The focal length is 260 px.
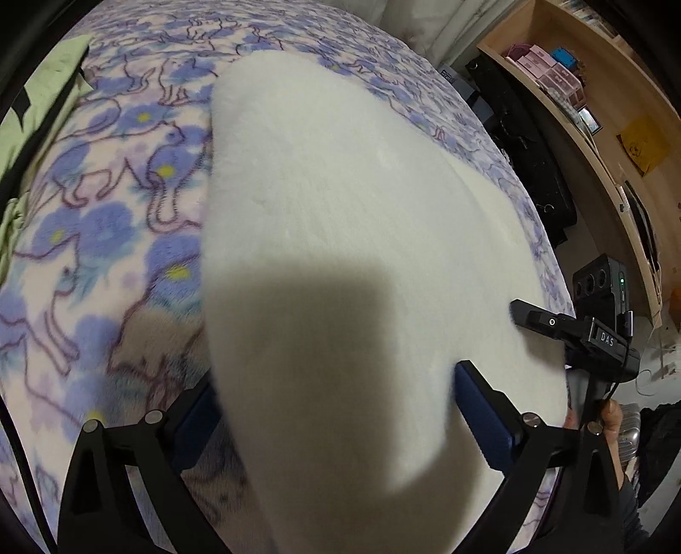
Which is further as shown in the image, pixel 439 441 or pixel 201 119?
pixel 201 119

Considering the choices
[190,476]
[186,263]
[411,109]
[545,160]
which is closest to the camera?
[190,476]

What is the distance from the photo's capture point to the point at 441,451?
0.089 m

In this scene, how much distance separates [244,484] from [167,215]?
0.156 metres

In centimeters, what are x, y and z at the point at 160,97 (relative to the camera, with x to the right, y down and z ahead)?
(-16.0, -17.2, 14.6)

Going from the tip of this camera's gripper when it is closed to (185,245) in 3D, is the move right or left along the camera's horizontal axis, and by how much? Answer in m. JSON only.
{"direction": "left", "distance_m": 0.087}

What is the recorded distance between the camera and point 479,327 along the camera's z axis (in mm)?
134

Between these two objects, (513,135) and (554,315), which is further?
(513,135)

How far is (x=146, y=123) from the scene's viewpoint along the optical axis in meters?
0.136

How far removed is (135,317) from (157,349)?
0.068 ft

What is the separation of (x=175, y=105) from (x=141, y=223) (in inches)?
5.02

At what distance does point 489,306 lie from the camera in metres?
0.150

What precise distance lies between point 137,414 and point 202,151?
17.4cm

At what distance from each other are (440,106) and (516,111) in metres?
0.535

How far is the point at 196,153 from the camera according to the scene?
0.496 ft

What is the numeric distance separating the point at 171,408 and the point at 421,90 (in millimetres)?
610

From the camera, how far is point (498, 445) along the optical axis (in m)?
0.062

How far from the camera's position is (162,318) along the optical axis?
11.2 cm

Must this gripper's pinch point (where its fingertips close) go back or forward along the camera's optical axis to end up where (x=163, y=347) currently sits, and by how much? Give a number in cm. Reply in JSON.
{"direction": "back", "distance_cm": 2.3}

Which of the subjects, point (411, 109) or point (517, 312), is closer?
point (517, 312)

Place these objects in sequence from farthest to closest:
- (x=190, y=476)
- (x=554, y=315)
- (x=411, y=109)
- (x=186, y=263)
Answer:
(x=411, y=109) → (x=554, y=315) → (x=186, y=263) → (x=190, y=476)

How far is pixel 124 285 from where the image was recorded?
0.106 meters

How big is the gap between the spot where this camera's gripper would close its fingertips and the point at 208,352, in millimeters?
67

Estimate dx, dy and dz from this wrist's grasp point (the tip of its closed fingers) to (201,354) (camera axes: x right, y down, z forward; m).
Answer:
(-0.069, -0.002, -0.014)

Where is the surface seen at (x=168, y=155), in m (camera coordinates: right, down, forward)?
(-0.121, -0.095, 0.140)

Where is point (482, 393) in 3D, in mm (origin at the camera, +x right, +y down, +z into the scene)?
(54, 39, 83)

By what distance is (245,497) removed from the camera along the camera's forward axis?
3.76 inches
